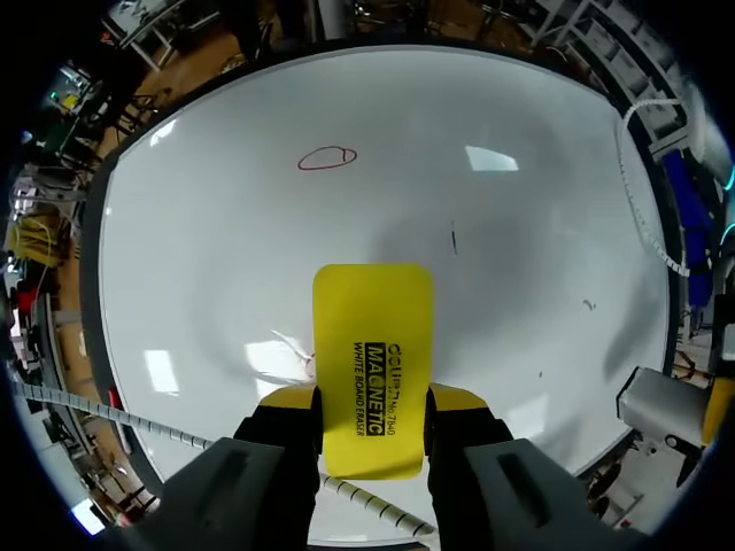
I'd like the distance from the camera to pixel (401, 432).
From the viewpoint of this photo, pixel (401, 432) is 0.086 m away.

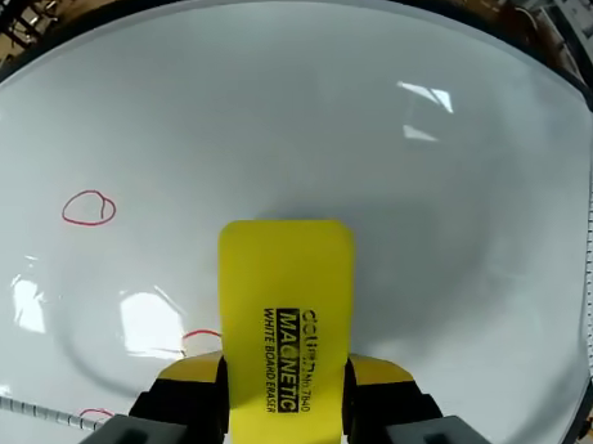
I'd like the distance from the camera to pixel (326, 184).
From the viewpoint of this photo, pixel (326, 184) is 0.135 m away.

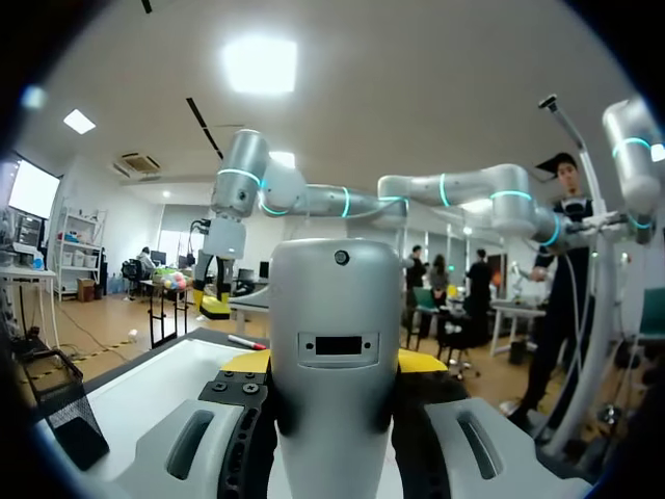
I'd like the distance from the camera to pixel (270, 201).
From the viewpoint of this photo, pixel (270, 201) is 0.478 m away.

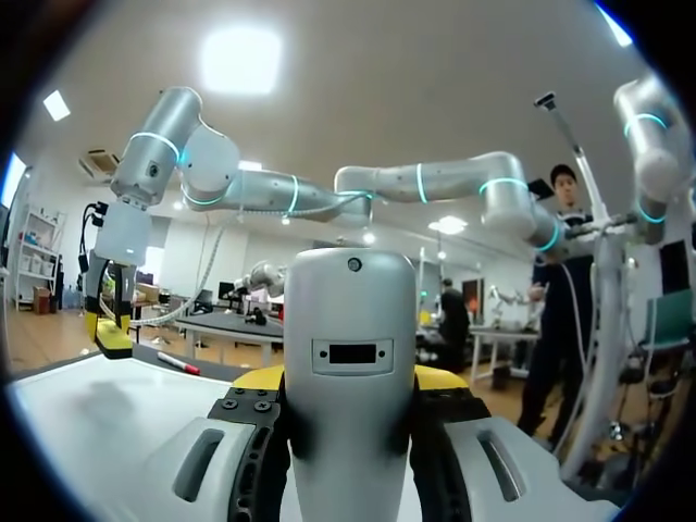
I'd like the distance from the camera to pixel (501, 104).
From the viewpoint of this photo, pixel (501, 104) is 1.320 m away.

